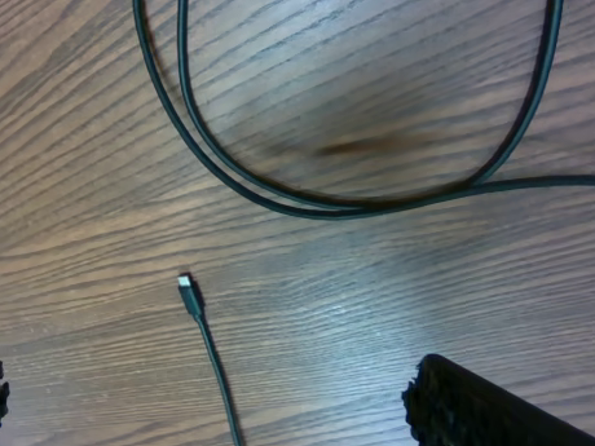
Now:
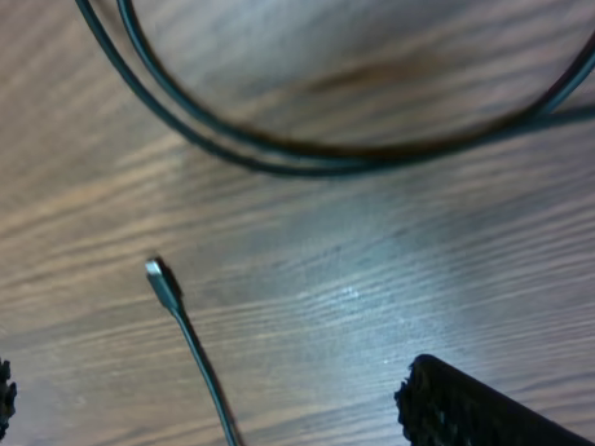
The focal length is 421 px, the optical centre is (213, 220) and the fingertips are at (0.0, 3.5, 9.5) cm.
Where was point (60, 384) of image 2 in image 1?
[87, 380]
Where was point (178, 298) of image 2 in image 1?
[201, 307]
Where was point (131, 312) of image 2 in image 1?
[159, 318]
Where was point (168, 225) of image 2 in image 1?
[199, 247]
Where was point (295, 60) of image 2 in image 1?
[306, 132]
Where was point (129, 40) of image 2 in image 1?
[186, 108]
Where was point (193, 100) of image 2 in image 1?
[228, 154]
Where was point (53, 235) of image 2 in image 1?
[103, 251]
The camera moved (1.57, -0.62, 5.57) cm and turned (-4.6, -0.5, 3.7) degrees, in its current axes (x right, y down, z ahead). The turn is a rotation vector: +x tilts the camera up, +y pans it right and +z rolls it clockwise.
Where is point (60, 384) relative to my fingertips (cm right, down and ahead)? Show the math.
In image 1: (87, 380)
Lens distortion: small
Without the rotation = (87, 380) rotated by (4.6, 0.5, -3.7) degrees = (104, 349)
Parallax in x = 104 − 60 = 44 px
Pixels from centre = 104 − 213 = -109 px
Depth = (focal length × move right − pixels from centre × move ahead) / parallax = (421 × 1.57 − (-109) × 5.57) / 44 = (660.97 − (-607.13)) / 44 = 1268.1 / 44 = 28.8 cm
Right of the camera = (x − centre x) × depth / focal length = (60 − 213) × 28.8 / 421 = -10.5 cm
Down from the camera = (y − centre y) × depth / focal length = (384 − 220) × 28.8 / 421 = 11.2 cm
Offset = (right, down, depth) − fingertips = (-10.5, 11.2, 28.8) − (0.0, 3.5, 9.5) = (-10.5, 7.7, 19.3) cm
If I closed now, would that point be between the fingertips? no
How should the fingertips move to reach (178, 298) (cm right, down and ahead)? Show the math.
In image 1: (201, 307)
Lens distortion: small
Without the rotation = (201, 307) rotated by (4.6, 0.5, -3.7) degrees = (209, 273)
Parallax in x = 209 − 178 = 31 px
Pixels from centre = 209 − 213 = -4 px
Depth = (focal length × move right − pixels from centre × move ahead) / parallax = (421 × 1.57 − (-4) × 5.57) / 31 = (660.97 − (-22.28)) / 31 = 683.25 / 31 = 22.0 cm
Right of the camera = (x − centre x) × depth / focal length = (178 − 213) × 22.0 / 421 = -1.8 cm
Down from the camera = (y − centre y) × depth / focal length = (298 − 220) × 22.0 / 421 = 4.1 cm
Offset = (right, down, depth) − fingertips = (-1.8, 4.1, 22.0) − (0.0, 3.5, 9.5) = (-1.8, 0.6, 12.5) cm
If I closed now, would that point be between the fingertips? no
